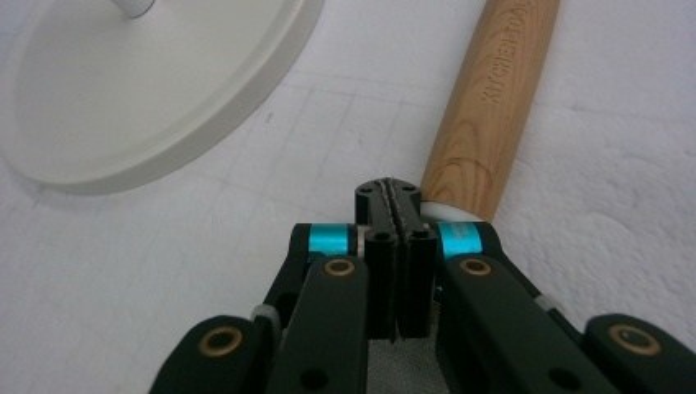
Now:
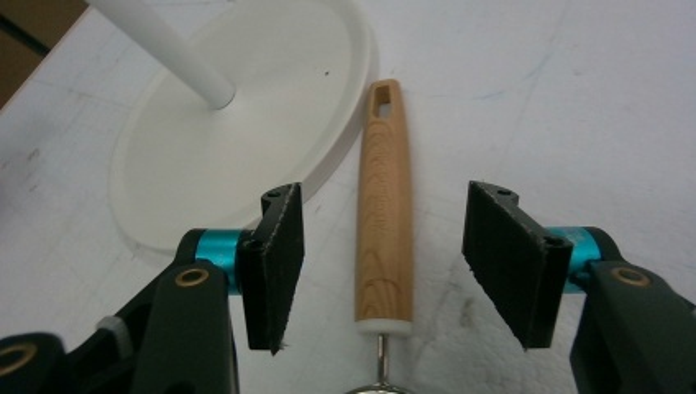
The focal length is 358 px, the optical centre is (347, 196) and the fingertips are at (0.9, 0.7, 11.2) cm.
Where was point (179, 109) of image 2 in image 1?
[85, 22]
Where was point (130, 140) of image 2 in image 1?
[19, 66]
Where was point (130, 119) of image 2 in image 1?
[17, 41]
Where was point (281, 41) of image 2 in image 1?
out of view
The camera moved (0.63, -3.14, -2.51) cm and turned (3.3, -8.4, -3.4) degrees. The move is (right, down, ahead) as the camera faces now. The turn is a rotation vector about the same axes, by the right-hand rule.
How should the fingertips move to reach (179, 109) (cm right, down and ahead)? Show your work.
In image 1: (85, 22)
Lens distortion: small
With the camera's turn undone = (85, 22) rotated by (-3.3, 8.4, 3.4) degrees = (172, 48)
Disparity in y = 48 - 109 = -61 px
Pixels from centre = 48 - 196 = -148 px
Depth = (focal length * move down - pixels from centre * move ahead) / disparity = (358 * (-3.14) - (-148) * (-2.51)) / (-61) = (-1124.12 - 371.48) / (-61) = -1495.6 / (-61) = 24.5 cm
Right of the camera = (x - centre x) * depth / focal length = (179 - 347) * 24.5 / 358 = -11.5 cm
Down from the camera = (y - centre y) * depth / focal length = (109 - 196) * 24.5 / 358 = -6.0 cm
From the fingertips = (right, down, depth) - fingertips = (-11.5, -6.0, 24.5) - (0.9, 0.7, 11.2) = (-12.4, -6.7, 13.3) cm
Would closing now pinch that exact spot? no
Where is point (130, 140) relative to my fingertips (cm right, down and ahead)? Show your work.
In image 1: (19, 66)
Lens distortion: small
With the camera's turn undone = (19, 66) rotated by (-3.3, 8.4, 3.4) degrees = (116, 86)
Disparity in y = 86 - 140 = -54 px
Pixels from centre = 86 - 196 = -110 px
Depth = (focal length * move down - pixels from centre * move ahead) / disparity = (358 * (-3.14) - (-110) * (-2.51)) / (-54) = (-1124.12 - 276.1) / (-54) = -1400.22 / (-54) = 25.9 cm
Right of the camera ≈ -15.9 cm
Down from the camera ≈ -4.1 cm
From the fingertips = (right, down, depth) - fingertips = (-15.9, -4.1, 25.9) - (0.9, 0.7, 11.2) = (-16.8, -4.8, 14.7) cm
Would closing now pinch that exact spot? no
